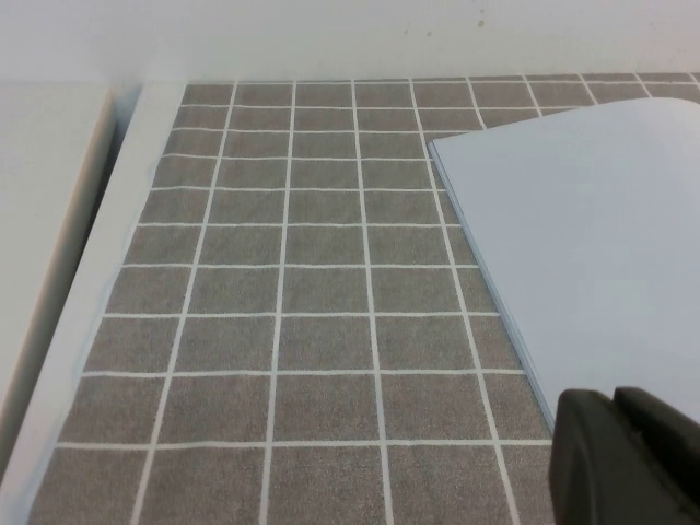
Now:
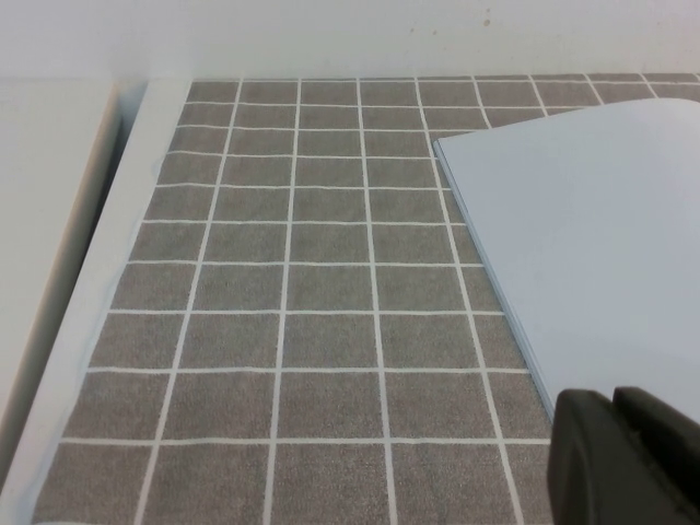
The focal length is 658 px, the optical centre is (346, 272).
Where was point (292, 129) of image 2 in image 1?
[287, 131]
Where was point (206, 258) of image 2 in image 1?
[201, 261]
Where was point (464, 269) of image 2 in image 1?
[459, 270]
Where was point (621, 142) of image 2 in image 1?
[616, 142]
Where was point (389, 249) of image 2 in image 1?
[385, 251]
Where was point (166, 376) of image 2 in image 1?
[161, 380]
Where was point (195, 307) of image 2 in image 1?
[190, 311]
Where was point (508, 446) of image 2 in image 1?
[503, 447]
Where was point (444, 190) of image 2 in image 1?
[439, 192]
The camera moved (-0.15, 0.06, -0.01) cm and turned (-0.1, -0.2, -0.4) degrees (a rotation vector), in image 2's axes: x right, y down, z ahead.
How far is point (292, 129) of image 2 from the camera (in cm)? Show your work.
Same point in image 1: (287, 131)
Lens distortion: small
With the camera's turn undone = (287, 131) rotated by (0.1, 0.2, 0.4) degrees = (290, 129)
Parallax in x = 290 - 292 = -2 px, too small to triangulate
Estimated depth ~ 50.0 cm
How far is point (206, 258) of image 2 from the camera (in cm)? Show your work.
Same point in image 1: (201, 261)
Lens distortion: small
With the camera's turn undone = (201, 261) rotated by (0.1, 0.2, 0.4) degrees = (203, 259)
Parallax in x = 203 - 206 = -3 px, too small to triangulate
Estimated depth ~ 38.0 cm
